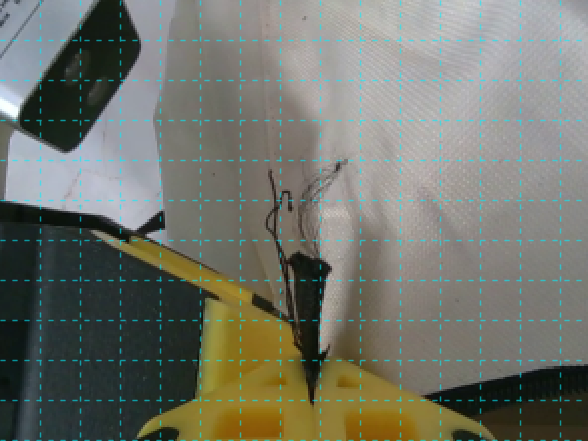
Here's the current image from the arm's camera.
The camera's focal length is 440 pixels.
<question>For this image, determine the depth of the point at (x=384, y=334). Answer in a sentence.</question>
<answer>In this image, the depth of the point at (x=384, y=334) is roughly 0.173 meters.</answer>
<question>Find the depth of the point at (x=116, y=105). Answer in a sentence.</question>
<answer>The point at (x=116, y=105) sits 0.294 meters from the camera.</answer>
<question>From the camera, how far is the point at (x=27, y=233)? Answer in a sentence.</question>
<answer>The camera is separated from the point at (x=27, y=233) by 0.091 meters.</answer>
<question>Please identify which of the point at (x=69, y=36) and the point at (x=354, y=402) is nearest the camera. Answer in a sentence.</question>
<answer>Weighing the point at (x=69, y=36) against the point at (x=354, y=402) for camera distance, the nearer is the point at (x=354, y=402).</answer>
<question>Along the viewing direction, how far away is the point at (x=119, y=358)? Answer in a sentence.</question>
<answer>The camera's distance to the point at (x=119, y=358) comes out to 0.089 meters.</answer>
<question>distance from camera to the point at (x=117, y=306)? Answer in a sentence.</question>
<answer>Looking through the camera, the point at (x=117, y=306) is about 0.089 meters away.</answer>
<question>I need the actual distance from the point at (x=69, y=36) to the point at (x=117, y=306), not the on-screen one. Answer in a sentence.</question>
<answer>The straight-line distance between the point at (x=69, y=36) and the point at (x=117, y=306) is 0.068 meters.</answer>
